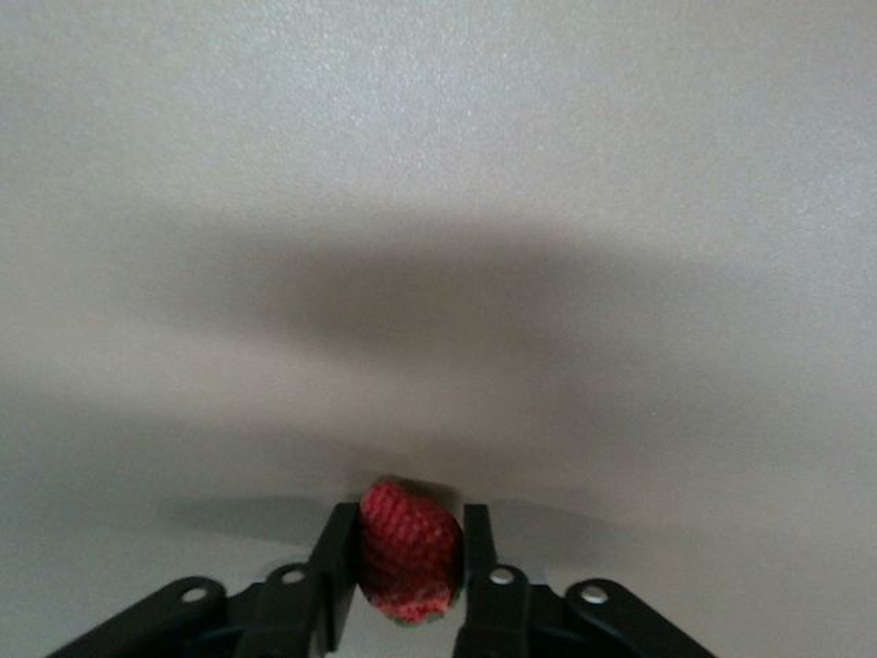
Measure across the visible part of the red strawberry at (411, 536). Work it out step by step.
Real span: about 3.3 cm
Opposite edges: (411, 491), (411, 621)
Span in pixels = 621 - 491 = 130 px
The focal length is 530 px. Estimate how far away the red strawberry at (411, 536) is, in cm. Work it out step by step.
Distance = focal length * real span / span in pixels = 530 * 3.3 / 130 = 13.5 cm
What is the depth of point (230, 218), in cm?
13.4
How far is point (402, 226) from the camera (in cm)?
13.6
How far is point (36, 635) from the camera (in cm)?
17.0
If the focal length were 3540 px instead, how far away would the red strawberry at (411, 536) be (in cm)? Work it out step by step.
Distance = focal length * real span / span in pixels = 3540 * 3.3 / 130 = 89.9 cm
